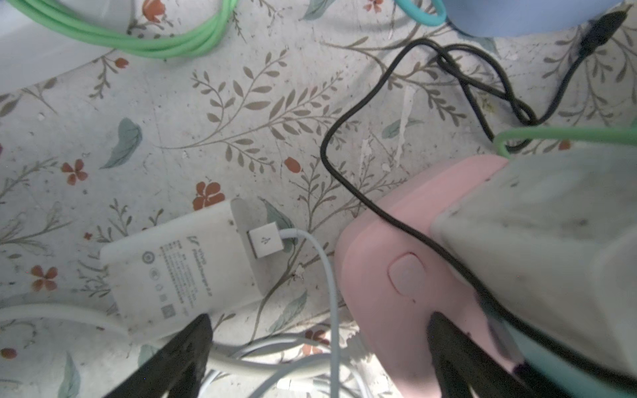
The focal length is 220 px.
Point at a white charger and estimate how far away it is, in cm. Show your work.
Pixel: (186, 268)
Edge pixels: (114, 298), (251, 247)
Apparent size = √((251 - 114)² + (298 - 247)²) = 146 px
Physical size ≈ 6.0 cm
Distance = focal length × physical size / apparent size = 220 × 6.0 / 146 = 9.0 cm
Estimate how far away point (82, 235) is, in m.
0.117
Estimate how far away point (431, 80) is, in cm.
12.5
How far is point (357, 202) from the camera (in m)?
0.125
